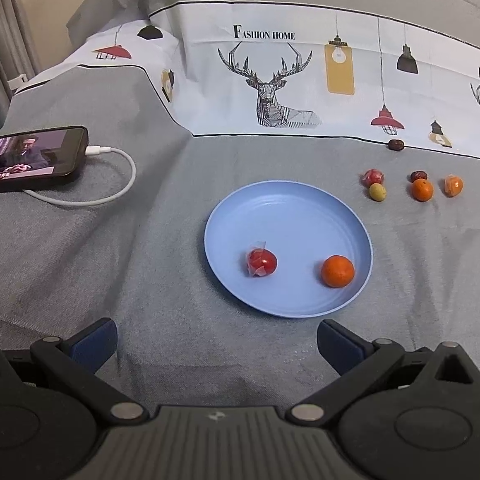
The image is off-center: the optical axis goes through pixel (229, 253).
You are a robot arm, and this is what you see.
Report x, y, z in inches for the phone, relative to the camera, with axes x right, y down, z forward.
[-7.1, -3.0, 8.6]
